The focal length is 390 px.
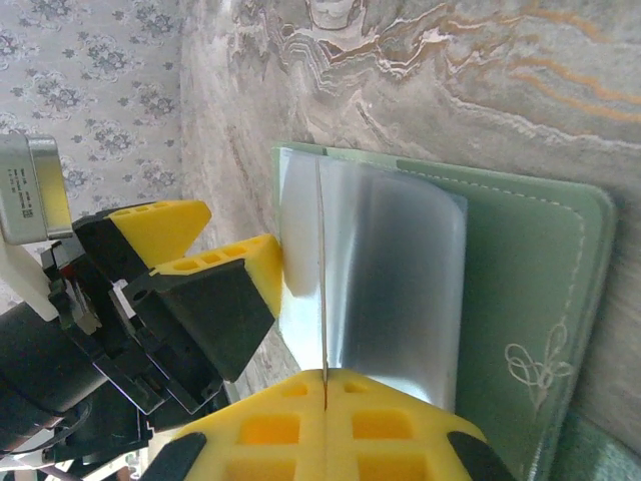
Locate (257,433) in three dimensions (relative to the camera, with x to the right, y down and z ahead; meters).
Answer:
(-0.012, 0.036, 0.072)

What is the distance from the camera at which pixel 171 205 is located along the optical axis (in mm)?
266

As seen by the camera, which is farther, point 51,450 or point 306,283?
point 51,450

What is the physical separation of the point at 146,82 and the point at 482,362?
0.641m

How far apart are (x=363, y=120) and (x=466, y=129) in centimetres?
4.8

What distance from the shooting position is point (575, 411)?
7.4 centimetres

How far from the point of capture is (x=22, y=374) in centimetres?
16.9

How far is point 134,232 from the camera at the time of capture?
25.2 centimetres

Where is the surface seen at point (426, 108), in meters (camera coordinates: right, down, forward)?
(0.028, -0.036, 0.105)

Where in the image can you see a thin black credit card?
(323, 271)

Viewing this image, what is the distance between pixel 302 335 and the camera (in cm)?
16.9

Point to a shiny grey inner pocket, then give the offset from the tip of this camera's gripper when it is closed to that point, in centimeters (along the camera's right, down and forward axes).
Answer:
(401, 281), offset (2.0, -2.5, 1.3)

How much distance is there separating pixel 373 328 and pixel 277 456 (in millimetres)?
65

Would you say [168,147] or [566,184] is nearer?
[566,184]

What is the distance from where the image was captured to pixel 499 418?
3.51 inches

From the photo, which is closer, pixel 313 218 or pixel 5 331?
pixel 313 218

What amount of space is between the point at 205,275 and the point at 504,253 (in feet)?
0.374

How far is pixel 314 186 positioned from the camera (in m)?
0.149

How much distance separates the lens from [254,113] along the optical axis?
9.63 inches

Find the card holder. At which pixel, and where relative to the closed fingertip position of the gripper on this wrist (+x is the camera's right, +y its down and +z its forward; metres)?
(532, 301), offset (0.042, -0.023, -0.013)
